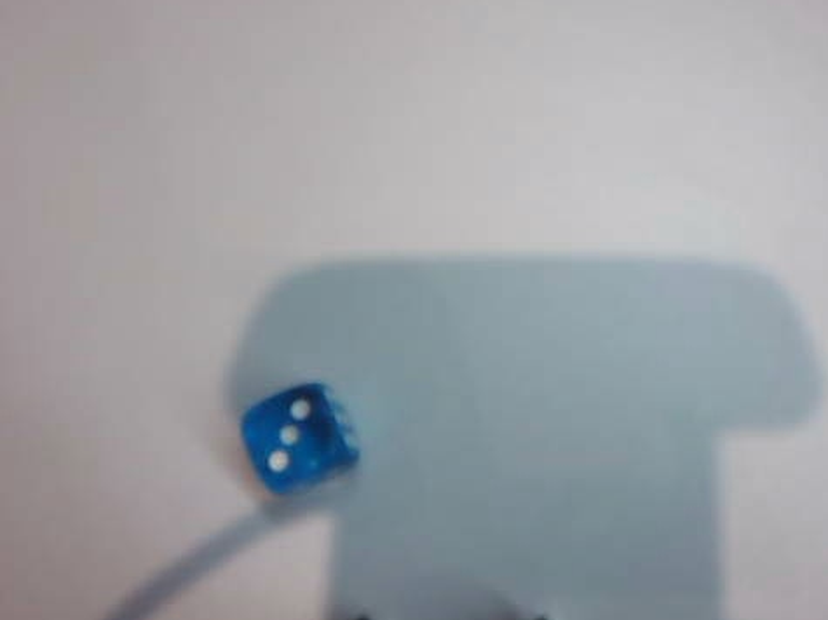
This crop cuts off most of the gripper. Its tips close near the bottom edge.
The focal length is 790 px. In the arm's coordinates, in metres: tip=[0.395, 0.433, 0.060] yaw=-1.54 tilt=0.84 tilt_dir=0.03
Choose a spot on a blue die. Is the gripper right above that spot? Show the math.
Blue die: at (297, 432)
Going straight down, the gripper lands at: (461, 609)
Gap right in the image ≈ -0.021 m
Gap up in the image ≈ 0.022 m
Image right, in the arm's axes = (cos(yaw), sin(yaw)) = (cos(-1.54), sin(-1.54)) = (0.031, -1.000)
Image up, in the arm's axes = (-sin(yaw), cos(yaw)) = (1.000, 0.031)
Move = gap right × image right + gap up × image up = -0.021 × (0.031, -1.000) + 0.022 × (1.000, 0.031) = (0.021, 0.022) m
Target = tip + move = (0.395, 0.433) + (0.021, 0.022) = (0.416, 0.455) m
Distance to move = √(0.021² + 0.022²) = 0.030 m
Lined up (within 0.02 m)? 0.030 ≥ 0.02, so no
